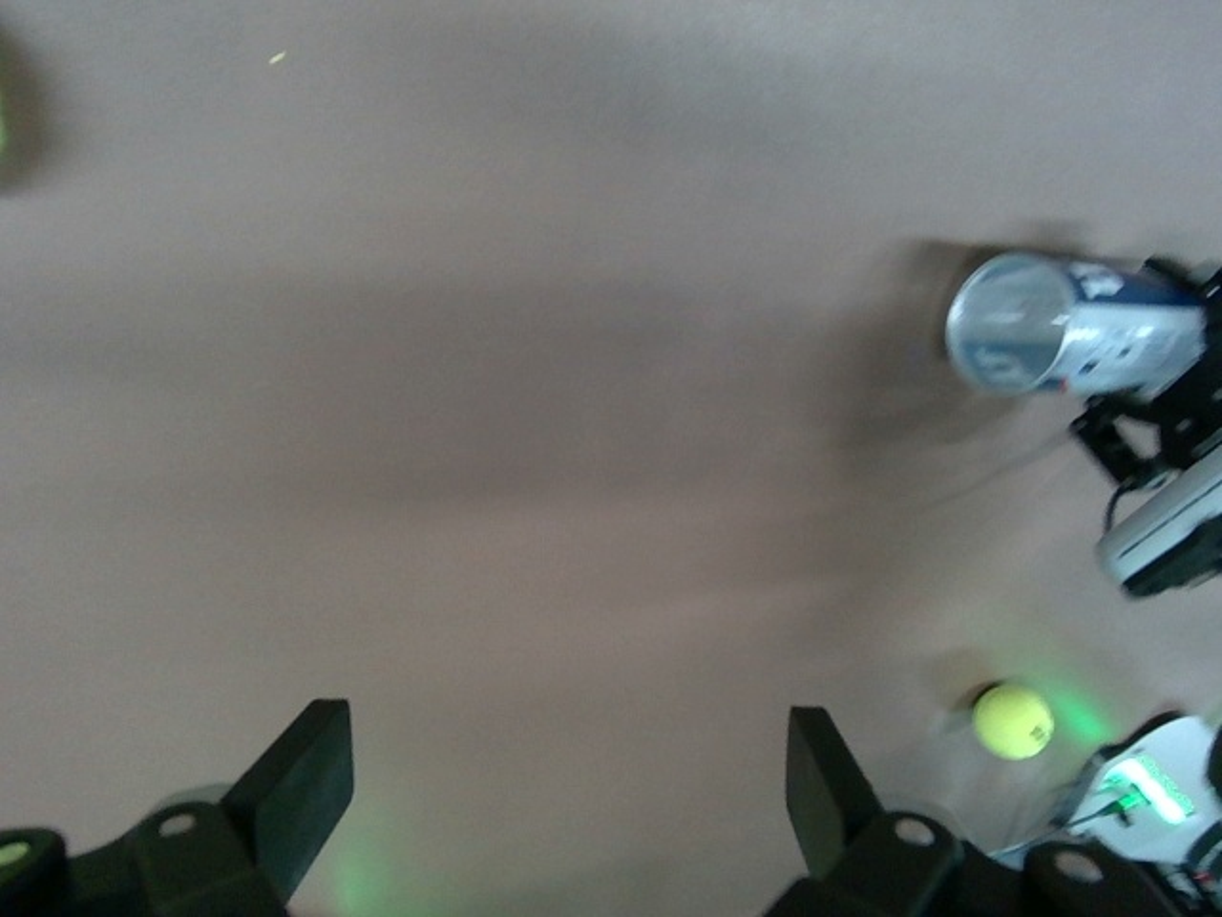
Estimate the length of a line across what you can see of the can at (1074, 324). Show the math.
Physical size ≈ 7.2 cm
Opposite edges: (1073, 392), (1076, 260)
Size in the image = √((1076 − 1073)² + (392 − 260)²) = 132 px
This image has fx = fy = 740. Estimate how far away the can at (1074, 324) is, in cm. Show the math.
Depth = focal length × physical size / size in the image = 740 × 7.2 / 132 = 40.4 cm
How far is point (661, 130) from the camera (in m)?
0.342
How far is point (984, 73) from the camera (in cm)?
38.2
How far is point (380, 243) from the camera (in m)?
0.327
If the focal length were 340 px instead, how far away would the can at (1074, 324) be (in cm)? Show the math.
Depth = focal length × physical size / size in the image = 340 × 7.2 / 132 = 18.5 cm
